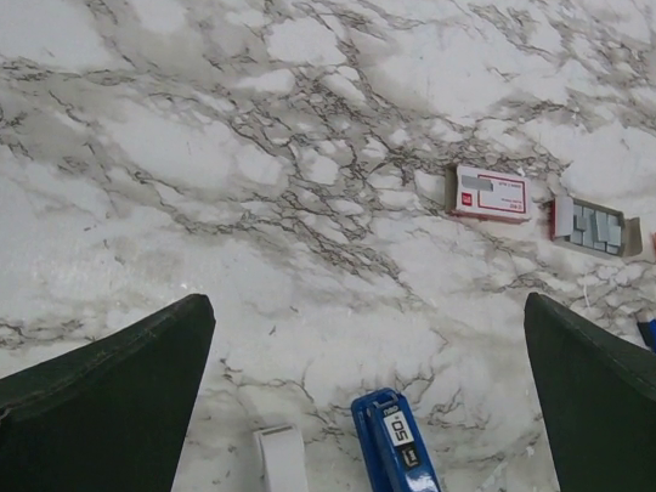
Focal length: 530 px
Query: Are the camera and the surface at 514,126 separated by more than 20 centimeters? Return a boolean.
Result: true
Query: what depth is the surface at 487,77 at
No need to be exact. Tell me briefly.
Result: 43 centimeters or so.
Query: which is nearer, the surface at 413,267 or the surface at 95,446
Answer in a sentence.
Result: The surface at 95,446 is closest.
